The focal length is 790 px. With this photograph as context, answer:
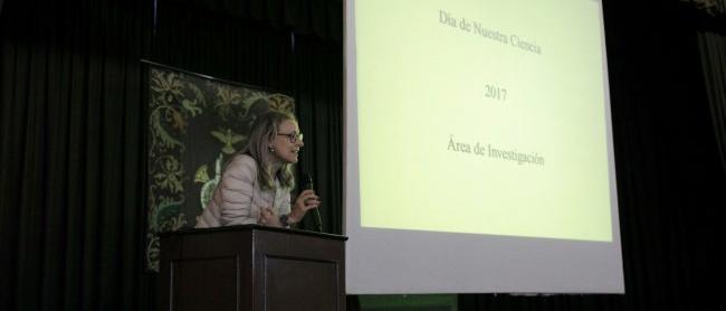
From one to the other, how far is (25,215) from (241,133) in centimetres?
120

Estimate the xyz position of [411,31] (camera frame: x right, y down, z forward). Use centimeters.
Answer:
(19, -49, 314)

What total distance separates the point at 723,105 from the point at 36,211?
14.4 feet

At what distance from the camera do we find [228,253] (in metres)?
2.11

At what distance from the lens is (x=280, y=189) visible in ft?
8.52

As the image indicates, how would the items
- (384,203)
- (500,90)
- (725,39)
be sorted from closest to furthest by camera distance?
(384,203)
(500,90)
(725,39)

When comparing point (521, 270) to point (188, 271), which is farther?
point (521, 270)

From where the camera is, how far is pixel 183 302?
218cm

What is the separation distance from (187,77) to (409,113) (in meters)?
1.32

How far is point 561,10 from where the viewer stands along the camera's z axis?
3.74m

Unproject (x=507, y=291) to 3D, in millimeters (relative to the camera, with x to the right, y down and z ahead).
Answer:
(580, 545, 3168)

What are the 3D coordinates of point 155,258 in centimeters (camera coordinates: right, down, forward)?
(-94, 47, 357)

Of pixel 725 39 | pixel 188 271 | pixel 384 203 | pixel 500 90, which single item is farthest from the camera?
pixel 725 39

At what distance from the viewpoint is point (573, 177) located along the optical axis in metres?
3.56

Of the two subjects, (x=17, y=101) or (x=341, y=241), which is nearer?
(x=341, y=241)

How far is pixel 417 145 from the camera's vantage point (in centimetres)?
305

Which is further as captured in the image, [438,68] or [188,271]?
[438,68]

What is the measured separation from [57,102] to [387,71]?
4.81ft

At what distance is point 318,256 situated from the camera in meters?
2.25

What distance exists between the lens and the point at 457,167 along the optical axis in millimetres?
3158

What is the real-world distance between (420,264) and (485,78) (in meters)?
0.91

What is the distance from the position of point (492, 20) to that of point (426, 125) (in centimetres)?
68

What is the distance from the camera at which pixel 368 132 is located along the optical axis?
9.50ft
